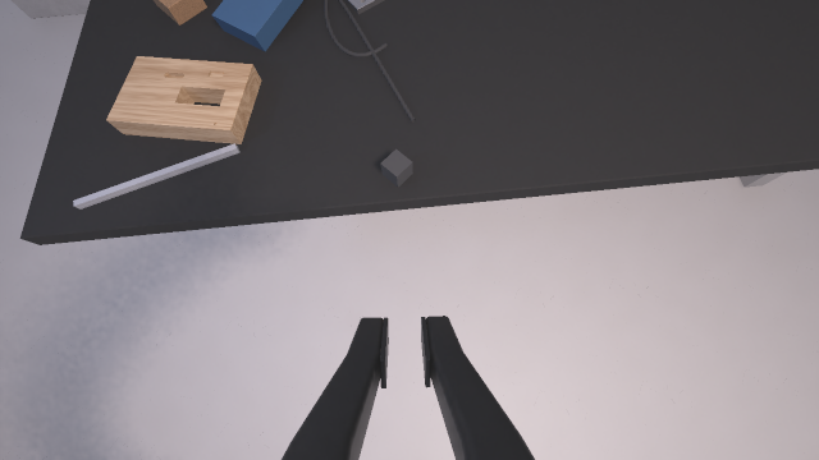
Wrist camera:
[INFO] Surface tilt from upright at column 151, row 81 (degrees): 90
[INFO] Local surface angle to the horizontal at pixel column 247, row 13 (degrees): 9
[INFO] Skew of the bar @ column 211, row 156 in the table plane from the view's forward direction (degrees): 71
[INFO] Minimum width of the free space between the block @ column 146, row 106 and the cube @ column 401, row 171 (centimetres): 19.8
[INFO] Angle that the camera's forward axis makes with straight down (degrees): 21
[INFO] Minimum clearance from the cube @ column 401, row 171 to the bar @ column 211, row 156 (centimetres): 19.5
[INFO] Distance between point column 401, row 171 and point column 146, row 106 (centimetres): 35.1
